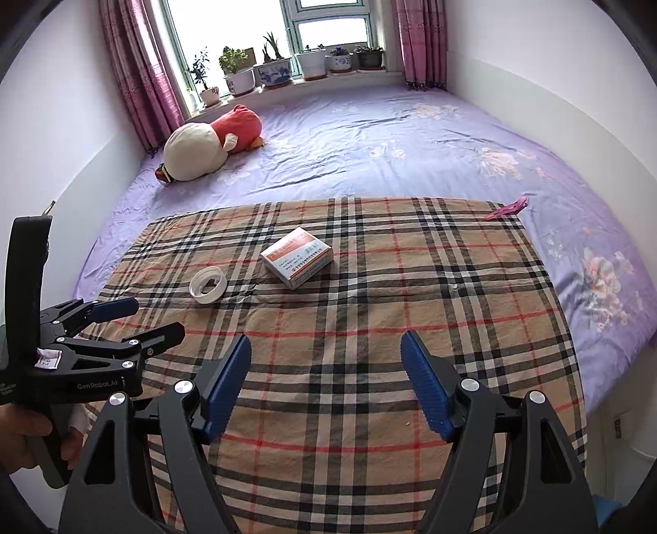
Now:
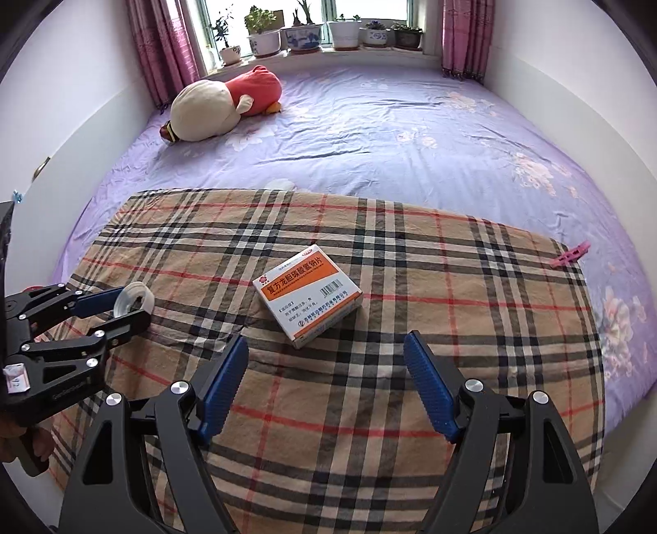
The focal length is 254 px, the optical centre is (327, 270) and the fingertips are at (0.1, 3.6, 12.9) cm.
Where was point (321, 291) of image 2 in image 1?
[305, 250]
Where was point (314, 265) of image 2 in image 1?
[300, 238]
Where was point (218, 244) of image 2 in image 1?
[231, 241]
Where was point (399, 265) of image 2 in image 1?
[358, 234]
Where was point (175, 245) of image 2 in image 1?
[198, 248]
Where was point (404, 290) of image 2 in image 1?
[362, 247]
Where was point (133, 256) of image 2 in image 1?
[163, 260]
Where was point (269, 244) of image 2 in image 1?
[268, 235]
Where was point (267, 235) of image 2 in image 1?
[267, 231]
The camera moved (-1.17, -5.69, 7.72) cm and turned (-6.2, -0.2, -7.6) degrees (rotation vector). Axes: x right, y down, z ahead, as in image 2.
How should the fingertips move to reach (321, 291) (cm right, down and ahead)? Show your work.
Same point in image 1: (305, 250)
Lens distortion: small
Without the rotation = (305, 250) rotated by (6.2, 0.2, 7.6) degrees = (310, 219)
Disparity in y = 219 − 291 = -72 px
Pixels from centre = 219 − 270 = -51 px
Depth = (focal length × move down − pixels from centre × move ahead) ÷ disparity = (254 × (-5.69) − (-51) × 7.72) ÷ (-72) = (-1445.26 − (-393.72)) ÷ (-72) = -1051.54 ÷ (-72) = 14.6 cm
Right of the camera = (x − centre x) × depth ÷ focal length = (321 − 327) × 14.6 ÷ 254 = -0.3 cm
Down from the camera = (y − centre y) × depth ÷ focal length = (291 − 270) × 14.6 ÷ 254 = 1.2 cm
Offset = (right, down, depth) − fingertips = (-0.3, 1.2, 14.6) − (0.1, 3.6, 12.9) = (-0.4, -2.4, 1.7) cm
Would closing now pinch that exact spot? no
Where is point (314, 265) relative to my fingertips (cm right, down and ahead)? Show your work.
Same point in image 1: (300, 238)
Lens distortion: small
Without the rotation = (300, 238) rotated by (6.2, 0.2, 7.6) degrees = (307, 206)
Disparity in y = 206 − 265 = -59 px
Pixels from centre = 206 − 270 = -64 px
Depth = (focal length × move down − pixels from centre × move ahead) ÷ disparity = (254 × (-5.69) − (-64) × 7.72) ÷ (-59) = (-1445.26 − (-494.08)) ÷ (-59) = -951.18 ÷ (-59) = 16.1 cm
Right of the camera = (x − centre x) × depth ÷ focal length = (314 − 327) × 16.1 ÷ 254 = -0.8 cm
Down from the camera = (y − centre y) × depth ÷ focal length = (265 − 270) × 16.1 ÷ 254 = -0.3 cm
Offset = (right, down, depth) − fingertips = (-0.8, -0.3, 16.1) − (0.1, 3.6, 12.9) = (-0.9, -3.9, 3.2) cm
Would closing now pinch that exact spot? no
